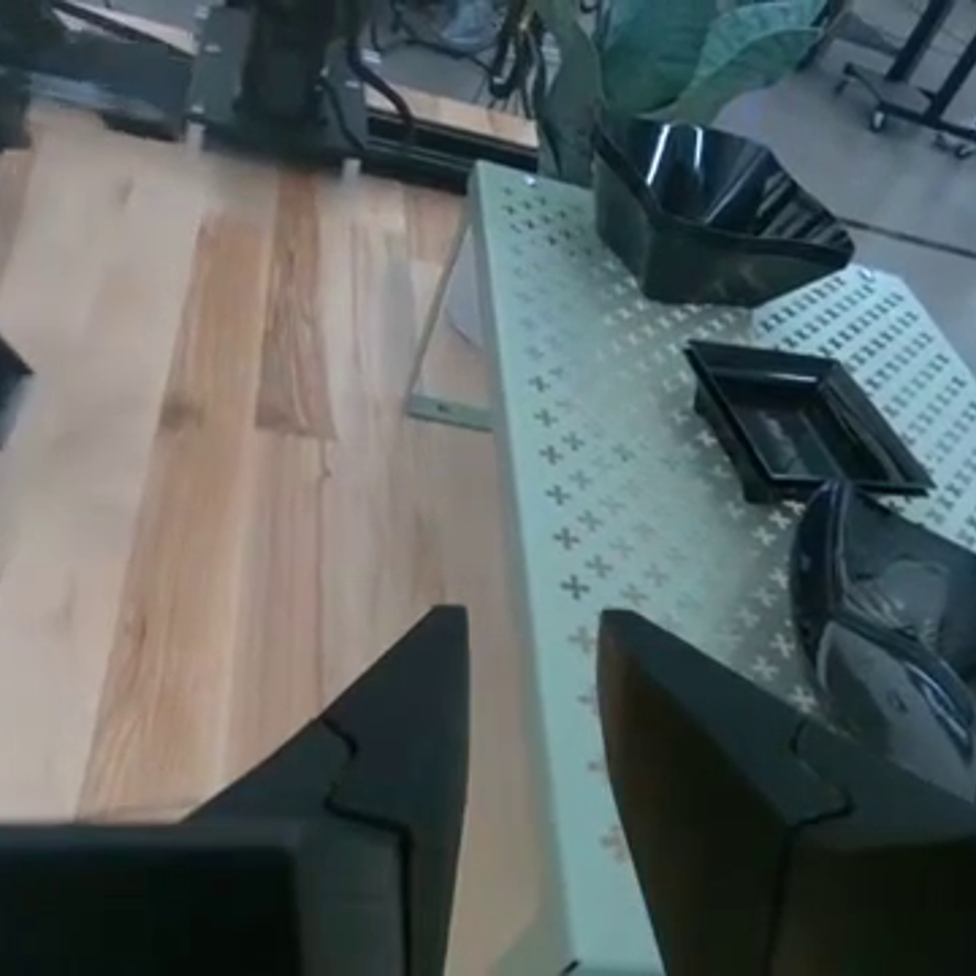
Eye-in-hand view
For the glossy black dish @ (725, 239) to be centred across the width of the image, it must move to the left.
For horizontal centring in the image, the small square black plate @ (784, 405) has to move to the left.
Toward the glossy black dish @ (725, 239), the small square black plate @ (784, 405) must move in the image in this vertical direction: up.
